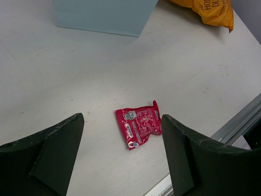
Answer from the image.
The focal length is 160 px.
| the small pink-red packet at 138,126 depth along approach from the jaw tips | 3.7 inches. |
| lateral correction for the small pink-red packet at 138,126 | Right by 1.1 inches. |
